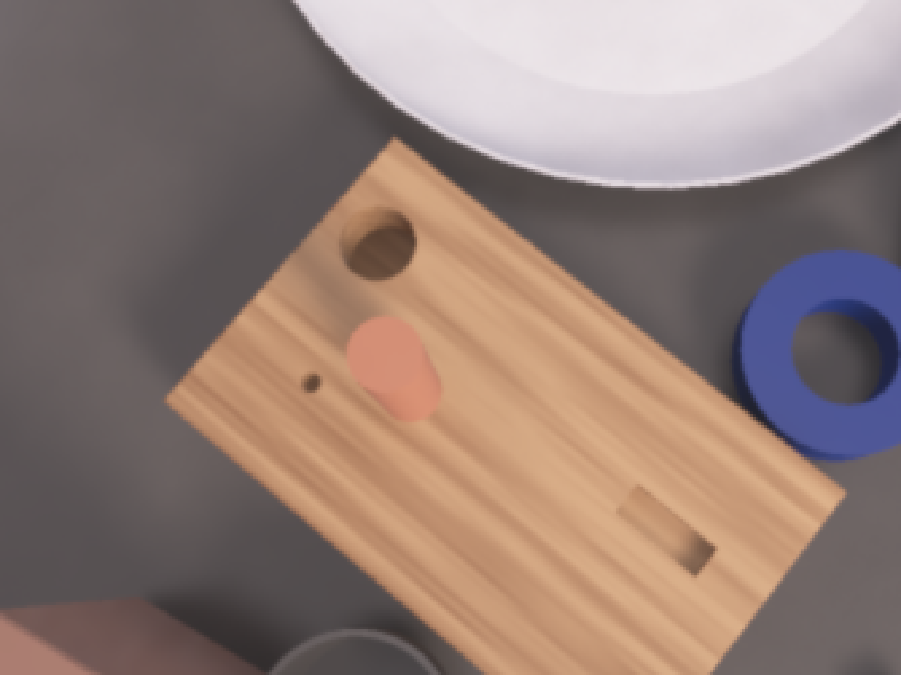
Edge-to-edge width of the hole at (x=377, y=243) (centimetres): 2.2
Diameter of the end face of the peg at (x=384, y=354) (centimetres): 1.8
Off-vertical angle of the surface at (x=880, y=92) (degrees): 60
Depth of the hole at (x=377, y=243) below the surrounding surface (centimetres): 2.3
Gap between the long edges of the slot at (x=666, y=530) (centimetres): 1.0
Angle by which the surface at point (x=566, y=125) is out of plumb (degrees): 68
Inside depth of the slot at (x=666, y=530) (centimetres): 0.6
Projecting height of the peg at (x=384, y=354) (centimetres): 5.9
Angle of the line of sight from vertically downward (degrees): 11
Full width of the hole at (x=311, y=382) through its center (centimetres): 0.6
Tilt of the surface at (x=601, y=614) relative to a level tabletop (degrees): 0
